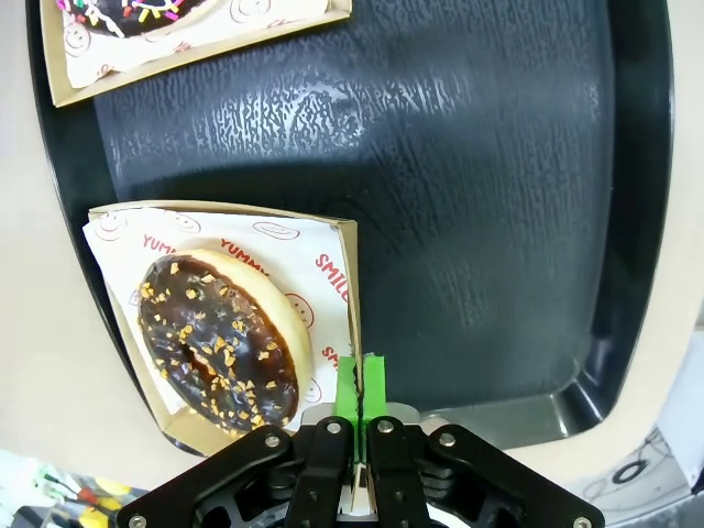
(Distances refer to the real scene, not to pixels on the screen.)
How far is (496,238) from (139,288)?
16.3cm

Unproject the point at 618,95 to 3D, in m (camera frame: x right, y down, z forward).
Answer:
(0.123, -0.082, 0.142)

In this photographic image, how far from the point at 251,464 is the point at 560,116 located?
6.98 inches

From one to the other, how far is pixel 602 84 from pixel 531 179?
5.9 centimetres

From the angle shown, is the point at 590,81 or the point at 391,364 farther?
the point at 391,364

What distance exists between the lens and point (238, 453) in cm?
9.1

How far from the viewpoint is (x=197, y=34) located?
12.9cm

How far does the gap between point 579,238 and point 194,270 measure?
0.577ft

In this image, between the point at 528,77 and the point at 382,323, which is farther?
the point at 382,323

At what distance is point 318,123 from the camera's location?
6.30 inches

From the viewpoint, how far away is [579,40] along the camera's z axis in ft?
0.44

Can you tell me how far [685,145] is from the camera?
0.15m

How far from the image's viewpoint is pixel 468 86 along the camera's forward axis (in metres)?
0.15

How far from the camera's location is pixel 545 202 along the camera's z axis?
17.0cm

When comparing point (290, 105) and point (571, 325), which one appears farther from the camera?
point (571, 325)

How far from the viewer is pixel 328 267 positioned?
5.44 inches

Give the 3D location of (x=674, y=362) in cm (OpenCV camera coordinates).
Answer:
(23.5, 6.5, 21.7)
